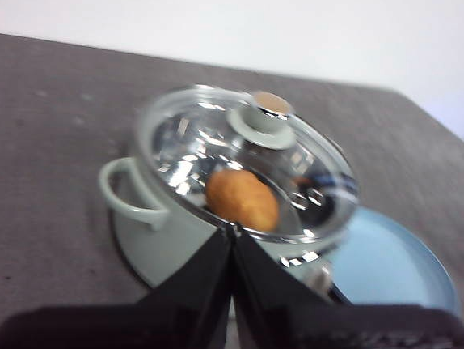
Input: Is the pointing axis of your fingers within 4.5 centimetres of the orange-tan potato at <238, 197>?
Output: no
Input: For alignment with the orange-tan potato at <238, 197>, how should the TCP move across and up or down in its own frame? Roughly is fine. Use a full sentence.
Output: The alignment correction needed for the orange-tan potato at <238, 197> in the gripper frame is 1 centimetre to the right and 9 centimetres down.
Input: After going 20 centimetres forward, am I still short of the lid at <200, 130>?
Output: yes
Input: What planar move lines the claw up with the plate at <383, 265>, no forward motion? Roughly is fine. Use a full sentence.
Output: The sideways and vertical offset from the gripper's axis to the plate at <383, 265> is 21 centimetres to the right and 24 centimetres down.
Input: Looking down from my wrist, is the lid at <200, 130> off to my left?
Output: yes
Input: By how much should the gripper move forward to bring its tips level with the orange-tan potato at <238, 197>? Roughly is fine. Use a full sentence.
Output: The forward offset of the orange-tan potato at <238, 197> from the gripper's fingertips along the approach axis is 22 centimetres.
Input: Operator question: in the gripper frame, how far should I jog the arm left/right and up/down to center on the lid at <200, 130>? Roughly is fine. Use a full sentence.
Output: The in-plane displacement from the gripper axis to the lid at <200, 130> amounts to 4 centimetres to the left and 5 centimetres down.
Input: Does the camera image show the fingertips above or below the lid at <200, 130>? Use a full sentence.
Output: The fingertips appear below the lid at <200, 130> in the camera image.
